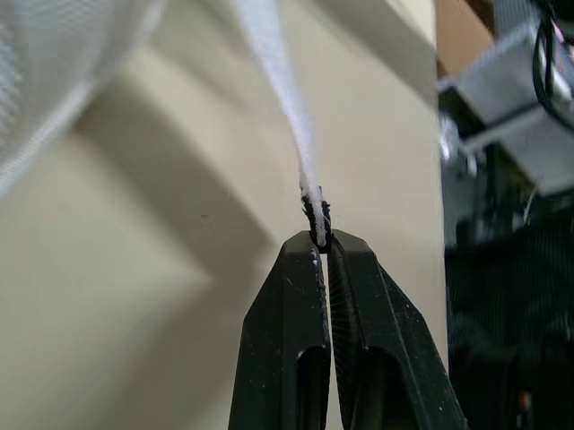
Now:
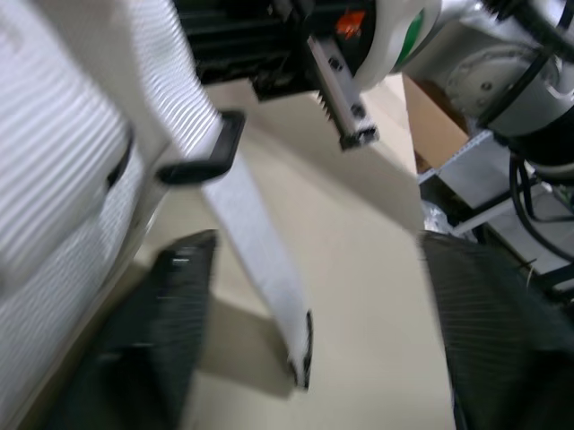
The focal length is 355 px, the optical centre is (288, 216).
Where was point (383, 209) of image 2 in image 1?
[398, 75]
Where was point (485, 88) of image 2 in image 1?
out of view
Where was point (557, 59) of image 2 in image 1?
out of view
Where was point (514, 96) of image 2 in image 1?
out of view
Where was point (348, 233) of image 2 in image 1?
[360, 90]
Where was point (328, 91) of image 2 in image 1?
out of view
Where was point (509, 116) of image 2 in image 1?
out of view
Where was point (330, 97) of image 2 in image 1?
out of view
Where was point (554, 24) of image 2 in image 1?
out of view
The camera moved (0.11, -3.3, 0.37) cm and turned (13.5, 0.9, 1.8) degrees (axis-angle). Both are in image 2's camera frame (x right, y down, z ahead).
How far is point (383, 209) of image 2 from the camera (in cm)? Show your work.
Match in image 1: (398, 75)
Lens distortion: small
Without the rotation = (398, 75) rotated by (-13.5, -0.9, -1.8) degrees = (382, 162)
Disparity in y = 162 - 209 = -47 px
Pixels from centre = 162 - 216 = -54 px
Depth = (focal length × move down - pixels from centre × move ahead) / disparity = (355 × (-3.3) - (-54) × 0.37) / (-47) = (-1171.5 - (-19.98)) / (-47) = -1151.52 / (-47) = 24.5 cm
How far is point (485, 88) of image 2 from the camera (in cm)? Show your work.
Match in image 1: out of view, so can't triangulate
Depth ≈ 19.5 cm
